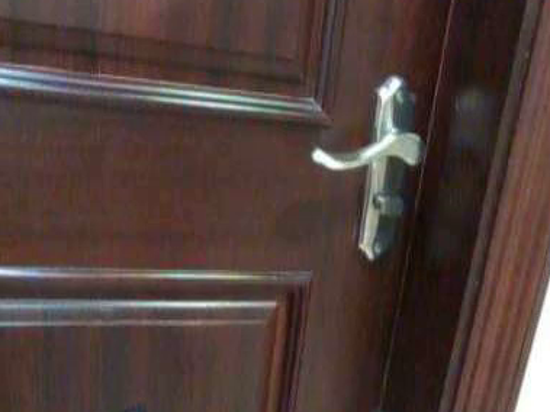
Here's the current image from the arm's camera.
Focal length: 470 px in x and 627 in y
Where in the image do you see the dark wooden door, and how far from the camera (in m)?
(84,170), 0.420 m

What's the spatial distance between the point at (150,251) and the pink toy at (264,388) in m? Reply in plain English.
I don't see any pink toy in this image.

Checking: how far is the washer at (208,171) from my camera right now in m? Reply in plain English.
I don't see a washer.

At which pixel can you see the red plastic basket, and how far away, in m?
The camera can't see the red plastic basket from here.

